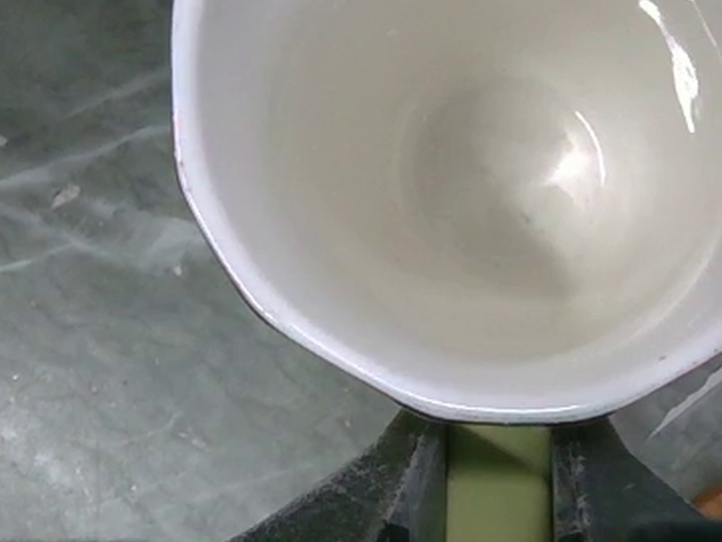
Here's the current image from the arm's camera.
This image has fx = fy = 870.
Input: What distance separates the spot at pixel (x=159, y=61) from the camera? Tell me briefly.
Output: 23.3cm, roughly.
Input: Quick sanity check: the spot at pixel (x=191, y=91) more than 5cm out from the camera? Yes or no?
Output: Yes
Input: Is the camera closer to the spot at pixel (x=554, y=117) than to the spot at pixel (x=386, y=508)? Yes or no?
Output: No
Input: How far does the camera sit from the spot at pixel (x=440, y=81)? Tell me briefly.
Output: About 13.2cm.
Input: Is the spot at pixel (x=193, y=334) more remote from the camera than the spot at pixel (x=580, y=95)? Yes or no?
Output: Yes
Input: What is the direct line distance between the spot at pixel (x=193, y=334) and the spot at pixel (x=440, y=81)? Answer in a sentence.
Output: I'd say 11.7cm.
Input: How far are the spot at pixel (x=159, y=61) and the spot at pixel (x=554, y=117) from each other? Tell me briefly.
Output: 13.2cm or so.
